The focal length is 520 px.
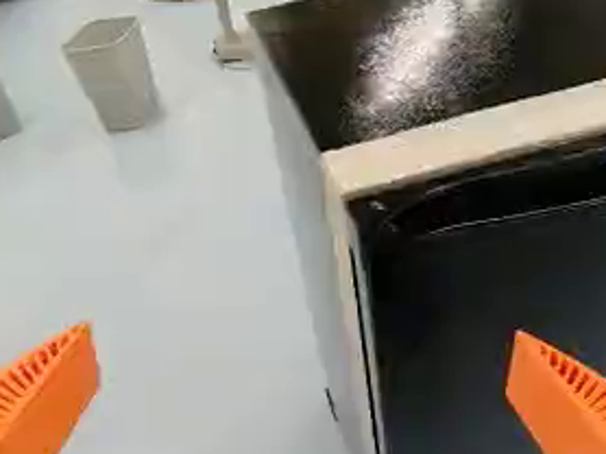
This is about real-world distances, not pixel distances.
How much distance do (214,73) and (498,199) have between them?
2266 millimetres

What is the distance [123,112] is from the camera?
2023 mm

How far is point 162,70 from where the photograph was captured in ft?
8.300

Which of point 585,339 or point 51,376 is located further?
point 585,339

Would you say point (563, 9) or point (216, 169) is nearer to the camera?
point (563, 9)

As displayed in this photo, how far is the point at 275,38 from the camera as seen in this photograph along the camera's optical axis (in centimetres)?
52.7

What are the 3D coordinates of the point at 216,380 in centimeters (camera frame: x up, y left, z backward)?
(-33.5, 18.5, -112.9)

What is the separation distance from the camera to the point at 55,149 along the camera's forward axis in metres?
2.087

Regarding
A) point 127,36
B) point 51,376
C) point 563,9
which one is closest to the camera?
point 51,376

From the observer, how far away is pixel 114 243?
1.559m

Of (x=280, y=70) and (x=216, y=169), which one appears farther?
(x=216, y=169)

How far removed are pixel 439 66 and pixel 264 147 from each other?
1.445 meters

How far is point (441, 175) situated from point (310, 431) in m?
0.814

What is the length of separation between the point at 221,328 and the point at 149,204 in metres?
0.628

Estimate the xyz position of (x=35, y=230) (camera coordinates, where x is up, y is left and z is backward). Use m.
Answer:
(-0.013, 0.859, -1.682)

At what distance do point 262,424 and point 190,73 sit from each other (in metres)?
1.858

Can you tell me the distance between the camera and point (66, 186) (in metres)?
1.863

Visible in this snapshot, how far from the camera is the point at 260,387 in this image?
109.9 cm

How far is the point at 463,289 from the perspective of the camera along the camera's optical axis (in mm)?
339

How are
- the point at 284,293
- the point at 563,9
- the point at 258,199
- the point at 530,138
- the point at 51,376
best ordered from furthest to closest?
the point at 258,199 > the point at 284,293 > the point at 563,9 > the point at 530,138 > the point at 51,376

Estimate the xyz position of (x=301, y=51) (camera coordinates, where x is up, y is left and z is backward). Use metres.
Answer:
(0.165, 0.001, -0.490)

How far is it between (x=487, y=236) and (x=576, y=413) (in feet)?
0.606

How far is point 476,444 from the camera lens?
474mm
